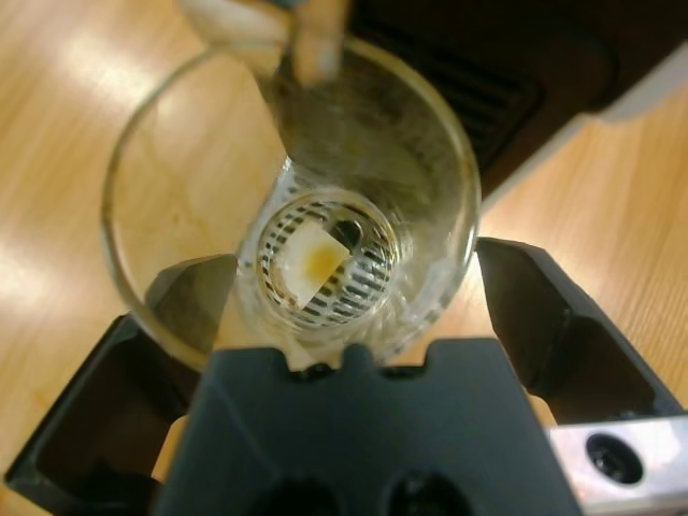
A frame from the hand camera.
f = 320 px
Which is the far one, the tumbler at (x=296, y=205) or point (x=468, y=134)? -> The tumbler at (x=296, y=205), it's more distant.
